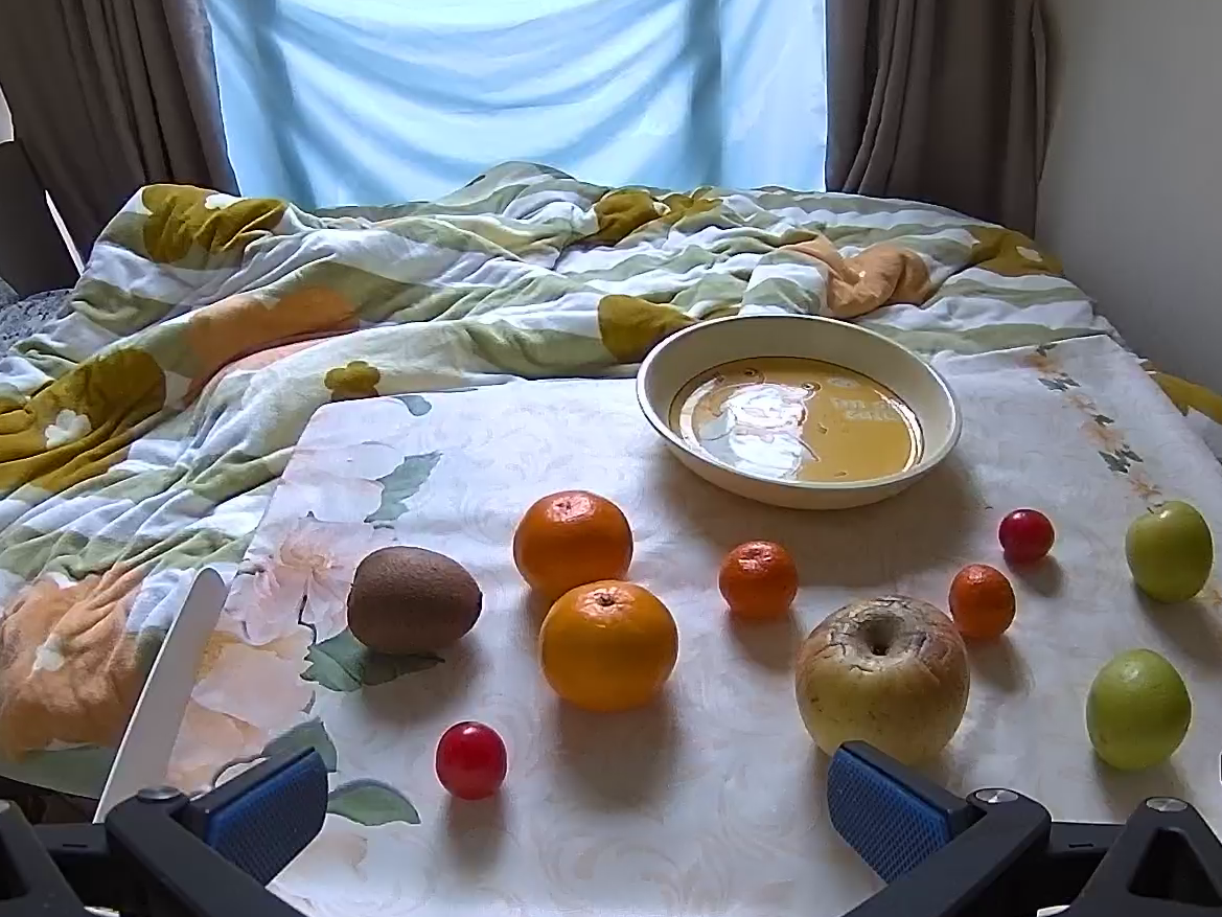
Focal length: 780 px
If the image is read out row by row starting from the top, is the cherry tomato at <470, 759> reached before the kiwi?
[a] no
[b] yes
a
Suppose the orange at <606, 644> and the kiwi swapped positions. From the camera's view, which side of the kiwi would the orange at <606, 644> sit on, right or left?
[a] left
[b] right
a
Does dragging the kiwi leftward take it away from the middle of the image?
[a] no
[b] yes
b
